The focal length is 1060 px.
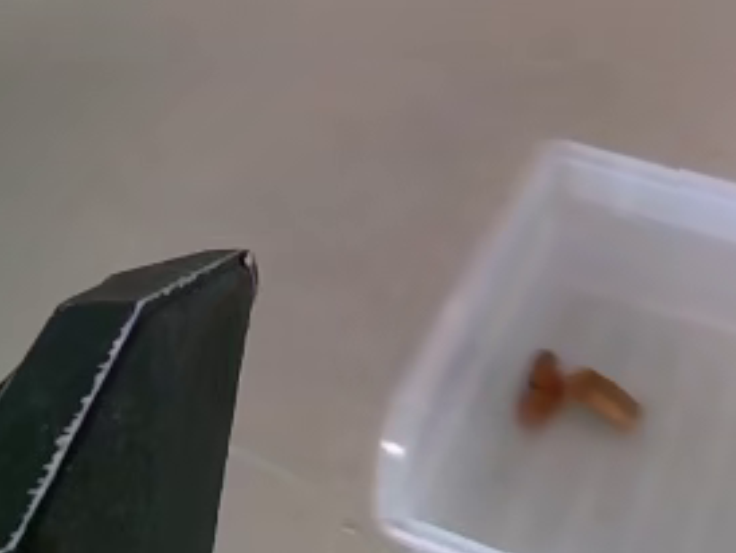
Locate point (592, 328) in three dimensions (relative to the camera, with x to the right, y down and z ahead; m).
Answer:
(0.061, 0.014, 0.286)

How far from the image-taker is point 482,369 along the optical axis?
274 millimetres

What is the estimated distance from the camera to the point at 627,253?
28.1cm

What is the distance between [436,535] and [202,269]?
0.160 meters

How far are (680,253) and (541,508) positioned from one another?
0.076 m

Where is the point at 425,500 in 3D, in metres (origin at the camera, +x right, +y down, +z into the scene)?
(0.015, 0.053, 0.258)

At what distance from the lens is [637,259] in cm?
28.1

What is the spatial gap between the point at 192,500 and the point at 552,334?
0.208m

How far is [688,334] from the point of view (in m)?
0.283

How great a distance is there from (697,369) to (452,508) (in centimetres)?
7.6

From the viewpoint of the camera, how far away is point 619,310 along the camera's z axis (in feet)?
0.951

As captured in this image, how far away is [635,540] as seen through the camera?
0.812 feet

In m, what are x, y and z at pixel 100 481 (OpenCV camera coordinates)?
(-0.017, 0.013, 0.071)

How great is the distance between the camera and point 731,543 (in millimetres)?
244

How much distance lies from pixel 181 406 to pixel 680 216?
20.4cm

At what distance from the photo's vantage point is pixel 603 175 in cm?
26.6

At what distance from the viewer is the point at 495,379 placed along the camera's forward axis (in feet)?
0.910
